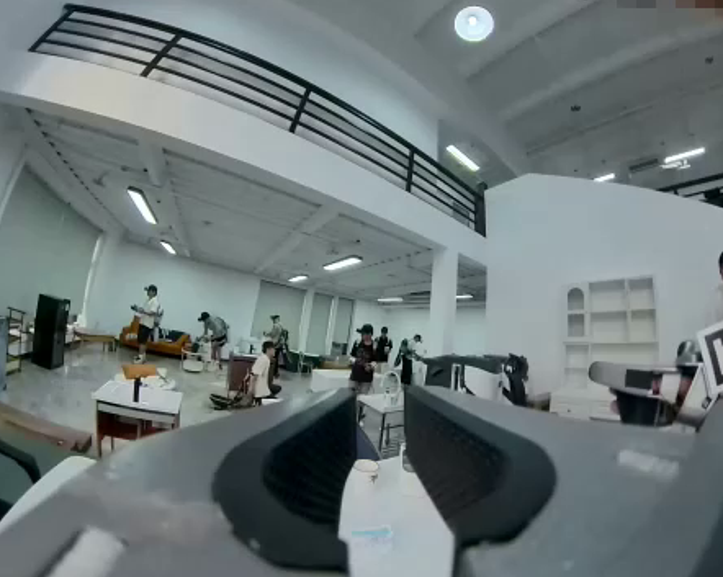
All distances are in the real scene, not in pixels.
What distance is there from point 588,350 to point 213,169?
439.5 cm

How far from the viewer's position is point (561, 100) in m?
3.119

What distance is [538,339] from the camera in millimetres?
2579

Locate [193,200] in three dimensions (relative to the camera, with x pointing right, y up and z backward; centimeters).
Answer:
(-219.1, 110.2, -274.3)

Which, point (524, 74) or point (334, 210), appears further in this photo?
point (524, 74)

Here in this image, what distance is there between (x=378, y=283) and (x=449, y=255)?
2.488 metres

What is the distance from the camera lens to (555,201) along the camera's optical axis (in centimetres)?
256.1

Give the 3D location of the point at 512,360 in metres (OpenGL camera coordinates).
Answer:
(1.128, -0.563, -1.663)

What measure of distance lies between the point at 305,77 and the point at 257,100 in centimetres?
76.1

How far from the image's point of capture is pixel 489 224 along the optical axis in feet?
11.054

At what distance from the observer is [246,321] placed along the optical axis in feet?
16.977

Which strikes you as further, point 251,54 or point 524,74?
point 524,74

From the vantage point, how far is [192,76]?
154.4cm

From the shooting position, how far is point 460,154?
474.7 centimetres

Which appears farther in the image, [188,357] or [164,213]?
[188,357]

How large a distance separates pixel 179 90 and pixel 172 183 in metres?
1.518

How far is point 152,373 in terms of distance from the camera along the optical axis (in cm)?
299.0

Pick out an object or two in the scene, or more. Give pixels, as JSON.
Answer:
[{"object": "pale-blue wad", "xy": [373, 536]}]
